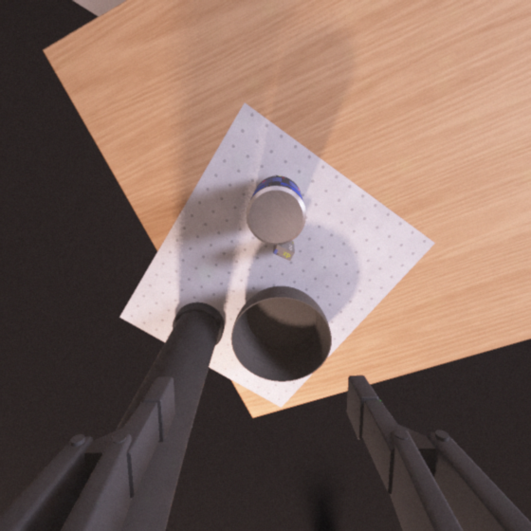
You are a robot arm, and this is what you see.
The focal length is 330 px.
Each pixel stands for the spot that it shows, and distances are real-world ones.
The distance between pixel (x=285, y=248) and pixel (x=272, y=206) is 9.5 centimeters.
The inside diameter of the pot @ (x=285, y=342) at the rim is 15.2 centimeters.
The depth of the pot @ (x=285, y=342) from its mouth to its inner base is 7.1 centimeters.
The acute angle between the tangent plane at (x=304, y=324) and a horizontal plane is 0 deg.
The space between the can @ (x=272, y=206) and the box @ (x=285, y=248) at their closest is 1.7 centimeters.
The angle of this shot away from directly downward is 22 deg.
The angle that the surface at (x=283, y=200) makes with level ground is 0 deg.
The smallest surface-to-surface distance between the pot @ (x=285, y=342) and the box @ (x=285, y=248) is 4.9 centimeters.
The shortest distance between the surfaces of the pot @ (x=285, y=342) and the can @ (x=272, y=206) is 9.0 centimeters.
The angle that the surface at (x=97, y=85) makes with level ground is 0 deg.
